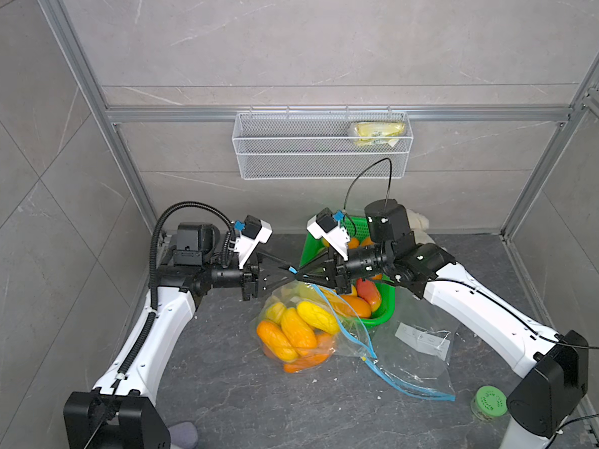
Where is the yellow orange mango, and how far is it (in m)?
(273, 336), 0.835 m
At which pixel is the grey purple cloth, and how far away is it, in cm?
(185, 434), 80.4 cm
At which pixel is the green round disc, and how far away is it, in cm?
(495, 400), 83.2 cm
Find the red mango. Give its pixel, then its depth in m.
(367, 291), 1.022 m
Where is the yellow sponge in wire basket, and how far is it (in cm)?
(366, 132), 86.9 cm
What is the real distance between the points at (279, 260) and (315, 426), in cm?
40.3
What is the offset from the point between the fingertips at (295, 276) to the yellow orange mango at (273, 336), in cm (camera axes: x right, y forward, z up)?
-5.9, 13.8, -14.2
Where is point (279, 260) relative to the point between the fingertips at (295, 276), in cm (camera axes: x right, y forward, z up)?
-3.5, 3.1, 3.0
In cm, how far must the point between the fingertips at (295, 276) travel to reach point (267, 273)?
6.0
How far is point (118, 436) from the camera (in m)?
0.452
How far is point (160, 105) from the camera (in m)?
0.935
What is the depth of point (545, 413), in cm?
46.4
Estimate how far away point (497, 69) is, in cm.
86.6
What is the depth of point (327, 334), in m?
0.845
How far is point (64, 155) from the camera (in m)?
0.804
